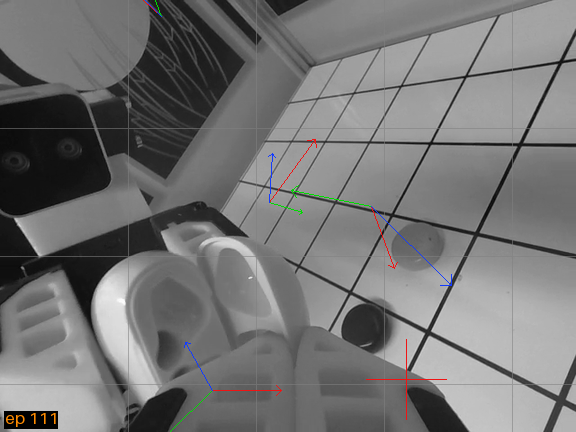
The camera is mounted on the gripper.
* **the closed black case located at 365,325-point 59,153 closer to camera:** Point 59,153.
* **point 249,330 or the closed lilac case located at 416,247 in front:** Point 249,330.
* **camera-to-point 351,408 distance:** 57 mm.
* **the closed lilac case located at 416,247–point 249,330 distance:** 286 mm.
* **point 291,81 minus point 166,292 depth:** 757 mm.
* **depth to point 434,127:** 430 mm.
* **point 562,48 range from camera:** 360 mm.
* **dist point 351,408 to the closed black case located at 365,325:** 297 mm.
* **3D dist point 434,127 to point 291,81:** 488 mm.
